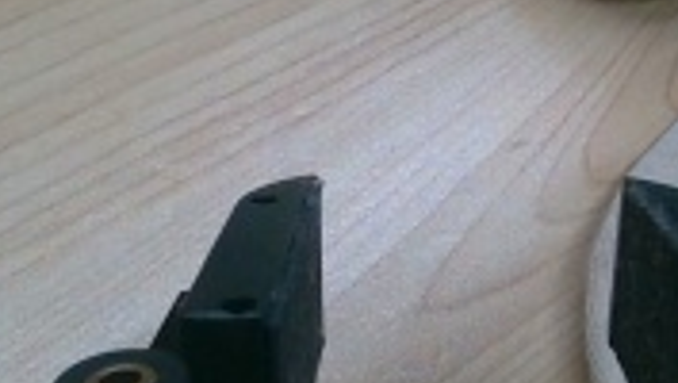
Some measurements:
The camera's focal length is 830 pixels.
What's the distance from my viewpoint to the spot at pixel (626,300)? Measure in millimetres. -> around 100 millimetres
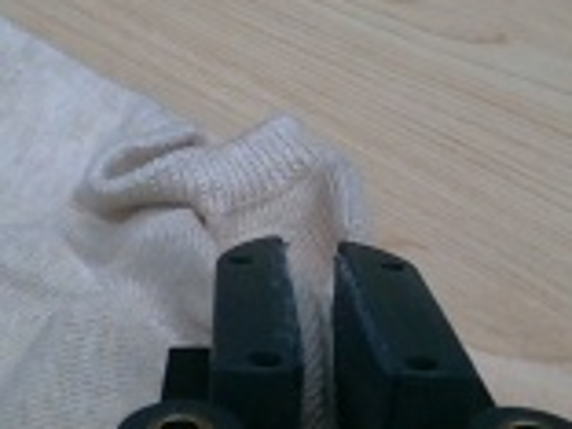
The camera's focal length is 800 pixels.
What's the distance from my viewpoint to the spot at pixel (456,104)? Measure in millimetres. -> around 236 millimetres
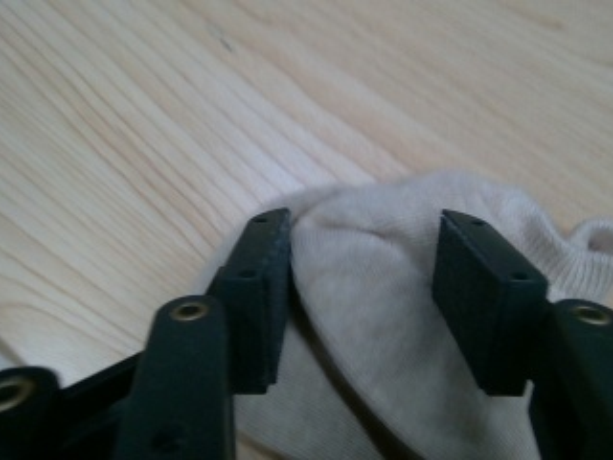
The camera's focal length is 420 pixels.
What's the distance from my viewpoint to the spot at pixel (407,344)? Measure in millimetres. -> around 90 millimetres
